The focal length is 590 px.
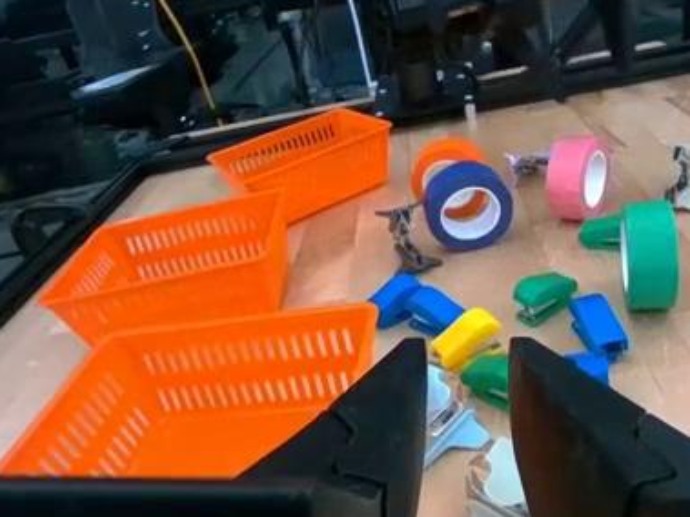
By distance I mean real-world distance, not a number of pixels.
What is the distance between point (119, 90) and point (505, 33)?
2.09 metres

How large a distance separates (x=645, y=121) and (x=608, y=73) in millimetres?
135

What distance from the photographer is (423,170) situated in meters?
0.47

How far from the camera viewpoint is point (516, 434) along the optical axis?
9.4 cm

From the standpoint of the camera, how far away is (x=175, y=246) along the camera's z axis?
19.09 inches

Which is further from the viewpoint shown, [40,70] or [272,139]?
[40,70]

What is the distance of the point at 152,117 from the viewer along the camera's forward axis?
237.8 cm

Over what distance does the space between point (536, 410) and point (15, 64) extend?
256.9 centimetres

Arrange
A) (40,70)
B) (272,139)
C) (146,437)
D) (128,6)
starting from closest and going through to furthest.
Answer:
(146,437) → (272,139) → (40,70) → (128,6)

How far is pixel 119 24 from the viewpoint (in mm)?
2506

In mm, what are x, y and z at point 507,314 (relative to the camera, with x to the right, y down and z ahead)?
(101, 35, 360)

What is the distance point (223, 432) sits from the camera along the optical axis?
327 millimetres

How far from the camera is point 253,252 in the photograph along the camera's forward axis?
48.1 centimetres

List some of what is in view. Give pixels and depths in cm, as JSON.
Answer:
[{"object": "grey remover", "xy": [492, 508], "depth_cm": 22.7}, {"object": "baskets", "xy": [210, 405], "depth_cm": 33.7}]

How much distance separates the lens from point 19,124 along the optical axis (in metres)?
2.27

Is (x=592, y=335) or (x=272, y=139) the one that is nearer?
(x=592, y=335)

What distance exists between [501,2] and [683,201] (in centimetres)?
19.7

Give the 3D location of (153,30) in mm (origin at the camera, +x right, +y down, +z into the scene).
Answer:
(-791, -956, 2557)
